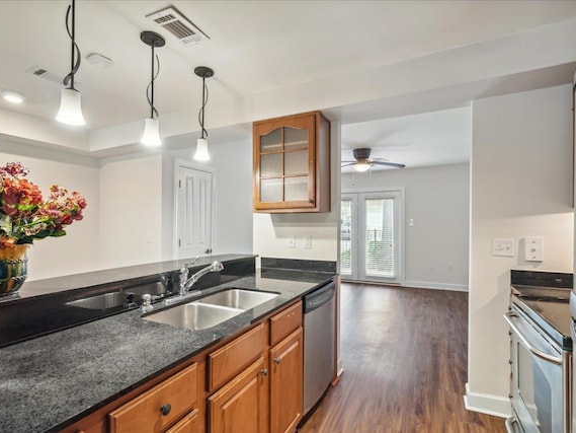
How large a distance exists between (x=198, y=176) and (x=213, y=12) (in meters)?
2.97

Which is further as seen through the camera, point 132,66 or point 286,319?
point 132,66

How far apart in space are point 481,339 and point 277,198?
1.86 metres

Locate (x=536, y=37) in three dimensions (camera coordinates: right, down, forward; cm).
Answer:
(147, -106, 186)

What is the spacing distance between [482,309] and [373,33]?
79.8 inches

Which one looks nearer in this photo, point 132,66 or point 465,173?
point 132,66

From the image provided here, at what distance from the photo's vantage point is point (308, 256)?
2834mm

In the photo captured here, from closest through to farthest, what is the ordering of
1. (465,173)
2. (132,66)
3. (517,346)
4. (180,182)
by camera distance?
(517,346)
(132,66)
(180,182)
(465,173)

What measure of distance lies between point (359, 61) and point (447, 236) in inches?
197

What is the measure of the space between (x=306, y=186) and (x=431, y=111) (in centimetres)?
118

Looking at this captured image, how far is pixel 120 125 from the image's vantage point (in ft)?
11.7

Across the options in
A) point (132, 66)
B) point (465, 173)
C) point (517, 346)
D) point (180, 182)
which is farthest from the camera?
point (465, 173)

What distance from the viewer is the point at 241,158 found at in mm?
4473

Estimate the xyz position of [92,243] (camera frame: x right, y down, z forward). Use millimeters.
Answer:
(-2621, 366, 4126)

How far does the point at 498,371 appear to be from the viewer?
222 cm

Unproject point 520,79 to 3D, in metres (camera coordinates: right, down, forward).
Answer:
(1.46, -0.86, 1.97)

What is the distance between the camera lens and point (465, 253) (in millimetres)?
6005

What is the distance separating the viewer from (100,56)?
2.12 m

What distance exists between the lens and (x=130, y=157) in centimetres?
397

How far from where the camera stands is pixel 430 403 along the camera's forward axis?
2.34m

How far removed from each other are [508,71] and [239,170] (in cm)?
342

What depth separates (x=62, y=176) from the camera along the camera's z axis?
379 cm
